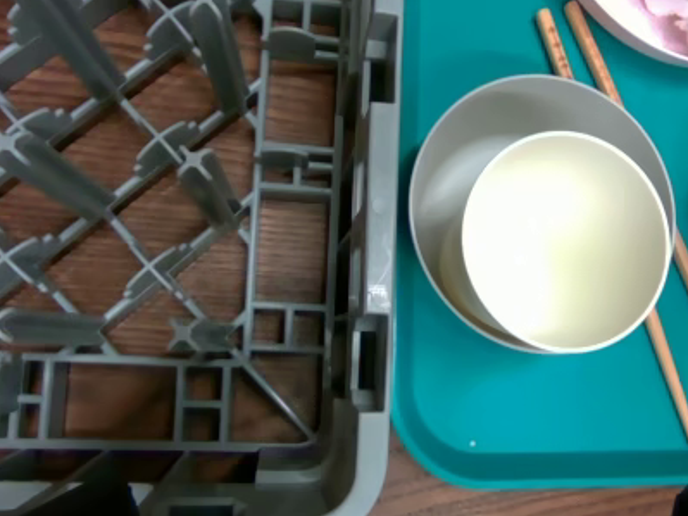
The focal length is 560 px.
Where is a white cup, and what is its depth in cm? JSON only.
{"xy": [559, 244], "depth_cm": 19.5}
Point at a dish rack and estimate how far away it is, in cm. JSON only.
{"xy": [283, 511], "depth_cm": 16.8}
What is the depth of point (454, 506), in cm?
27.1
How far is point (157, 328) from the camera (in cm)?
24.9
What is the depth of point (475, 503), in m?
0.27
